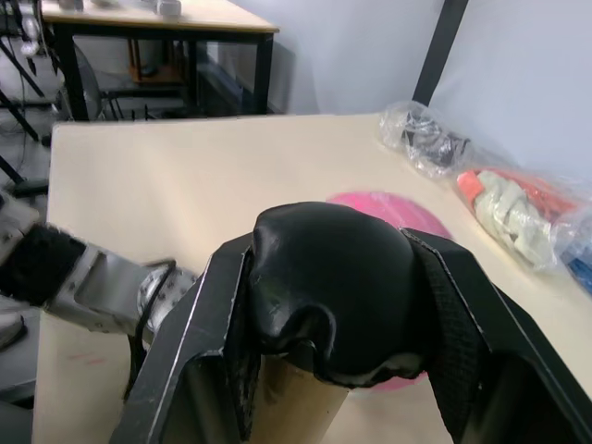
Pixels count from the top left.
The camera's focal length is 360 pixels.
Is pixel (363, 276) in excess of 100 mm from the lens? No
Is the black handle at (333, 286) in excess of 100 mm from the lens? No
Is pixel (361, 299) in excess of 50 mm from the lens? Yes
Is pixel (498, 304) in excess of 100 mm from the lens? No
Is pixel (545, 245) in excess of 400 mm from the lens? Yes
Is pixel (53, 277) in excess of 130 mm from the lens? Yes
